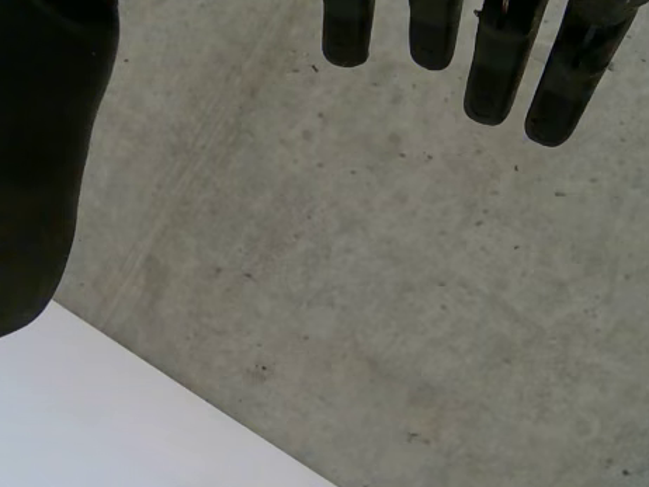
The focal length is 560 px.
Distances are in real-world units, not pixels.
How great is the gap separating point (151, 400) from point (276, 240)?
0.775 feet

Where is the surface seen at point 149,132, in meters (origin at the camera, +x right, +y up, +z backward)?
(-0.219, 0.139, -0.696)

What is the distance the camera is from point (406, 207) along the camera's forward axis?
65.7 cm

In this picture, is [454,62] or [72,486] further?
[454,62]

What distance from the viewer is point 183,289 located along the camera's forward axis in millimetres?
699

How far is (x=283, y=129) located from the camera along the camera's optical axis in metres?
0.673

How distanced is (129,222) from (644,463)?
68.6 centimetres

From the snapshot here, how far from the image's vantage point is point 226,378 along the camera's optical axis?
696 millimetres

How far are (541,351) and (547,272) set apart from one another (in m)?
0.093

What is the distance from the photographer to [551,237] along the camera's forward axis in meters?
0.635

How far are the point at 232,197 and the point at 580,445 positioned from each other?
0.511 m

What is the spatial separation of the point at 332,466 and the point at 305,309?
0.658ft

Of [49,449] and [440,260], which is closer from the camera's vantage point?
[49,449]

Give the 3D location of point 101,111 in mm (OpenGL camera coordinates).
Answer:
(-283, 168, -706)

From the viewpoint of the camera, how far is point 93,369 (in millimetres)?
623

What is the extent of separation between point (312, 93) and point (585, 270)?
37.9 centimetres

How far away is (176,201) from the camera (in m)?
0.695

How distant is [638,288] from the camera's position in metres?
0.624

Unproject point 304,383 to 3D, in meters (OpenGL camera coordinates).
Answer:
(-0.025, -0.174, -0.683)

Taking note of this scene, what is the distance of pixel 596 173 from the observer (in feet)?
2.054

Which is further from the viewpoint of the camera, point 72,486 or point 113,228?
point 113,228
